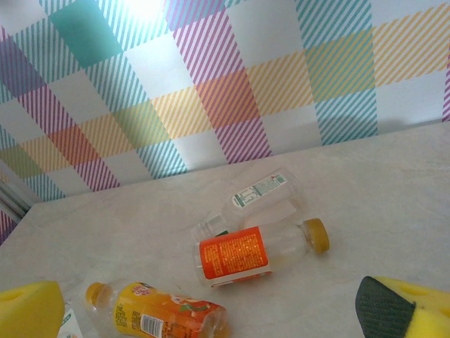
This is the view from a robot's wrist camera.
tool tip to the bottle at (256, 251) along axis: 20.1 cm
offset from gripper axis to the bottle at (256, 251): 5.6 cm to the right / 14.7 cm down
